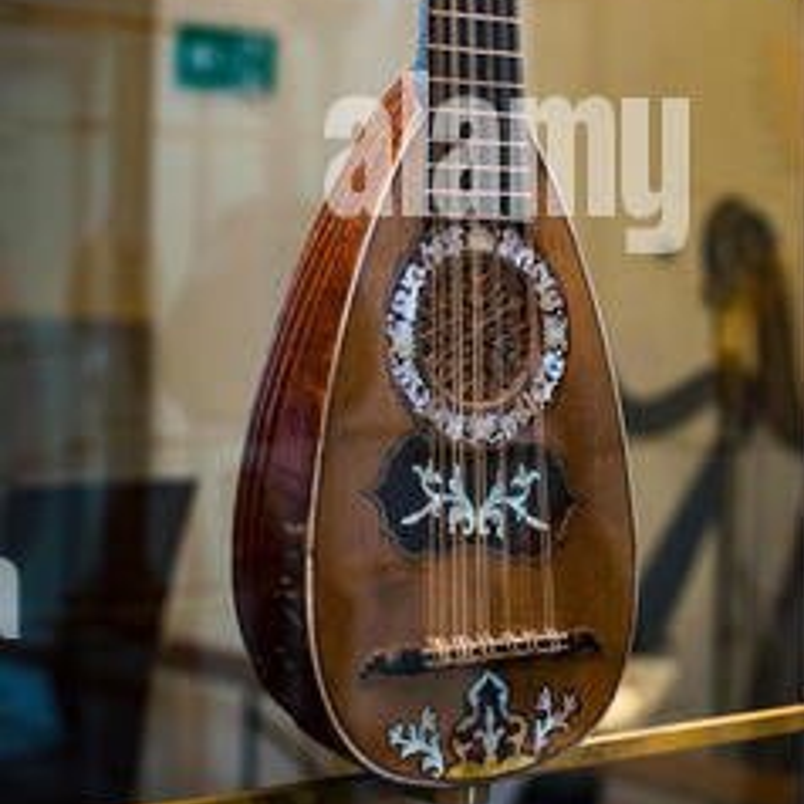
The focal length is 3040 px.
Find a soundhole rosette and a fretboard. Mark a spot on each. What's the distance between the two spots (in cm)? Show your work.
Soundhole rosette: at (478, 332), depth: about 131.9 cm
Fretboard: at (474, 65), depth: about 132.3 cm
Offset in the image plane: about 11.6 cm
Depth offset = 132.3 - 131.9 = 0.4 cm
Total distance = sqrt(offset in the image plane^2 + depth offset^2) = sqrt(11.6^2 + 0.4^2) = 11.6 cm
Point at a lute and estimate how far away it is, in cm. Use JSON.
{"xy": [437, 285], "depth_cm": 130.4}
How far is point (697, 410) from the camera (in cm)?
170.2
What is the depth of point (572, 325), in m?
1.347
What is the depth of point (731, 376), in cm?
172.7
